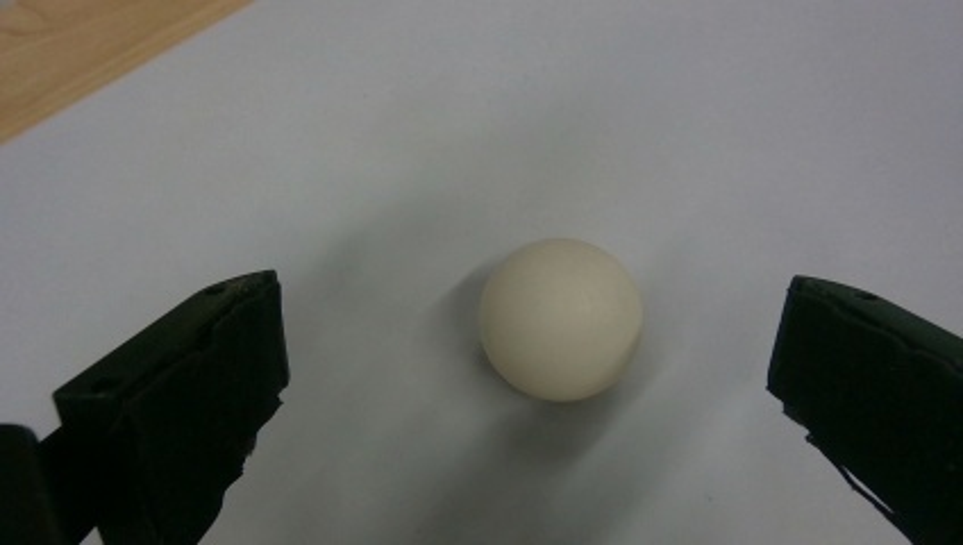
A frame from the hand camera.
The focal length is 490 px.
Width across the cream ball at pixel (559, 319), please.
1) 15.2 centimetres
2) 7.7 centimetres
3) 3.9 centimetres
4) 2.0 centimetres
3) 3.9 centimetres
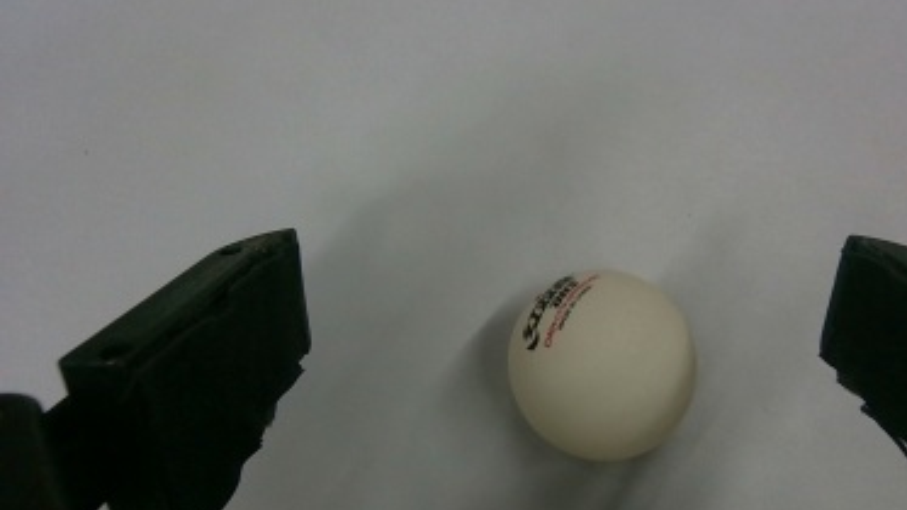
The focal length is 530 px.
Width across the ball at pixel (601, 363), please.
1) 3.7 centimetres
2) 2.4 centimetres
1) 3.7 centimetres
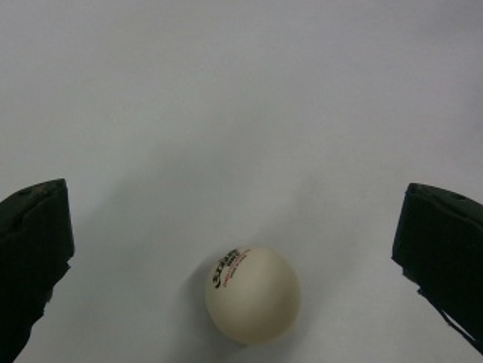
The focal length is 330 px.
Width across the white ping-pong ball at pixel (252, 294), please.
1) 3.8 centimetres
2) 6.0 centimetres
3) 15.1 centimetres
4) 9.5 centimetres
1) 3.8 centimetres
